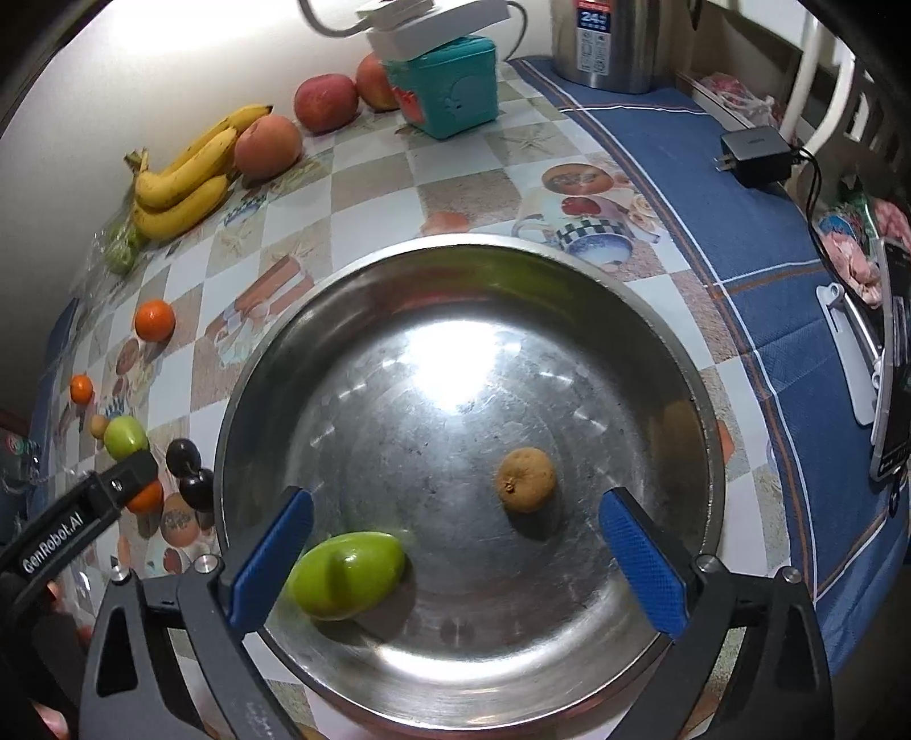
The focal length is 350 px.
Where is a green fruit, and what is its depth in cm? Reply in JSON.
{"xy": [349, 571], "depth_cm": 12.7}
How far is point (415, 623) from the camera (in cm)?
14.0
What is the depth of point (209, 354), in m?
0.21
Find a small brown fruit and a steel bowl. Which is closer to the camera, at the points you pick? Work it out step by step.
Small brown fruit: at (526, 476), depth ≈ 13.1 cm
Steel bowl: at (438, 356), depth ≈ 17.9 cm
Compare the depths: 13.1 < 17.9
Closer to the camera: small brown fruit
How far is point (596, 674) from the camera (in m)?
0.10
